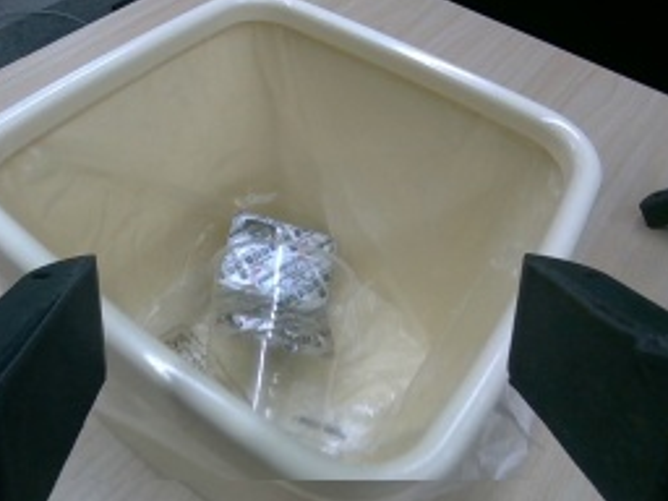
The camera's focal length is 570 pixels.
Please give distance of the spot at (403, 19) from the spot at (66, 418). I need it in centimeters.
Roughly 49.5 cm.
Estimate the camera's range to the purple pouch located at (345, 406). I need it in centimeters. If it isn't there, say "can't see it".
can't see it
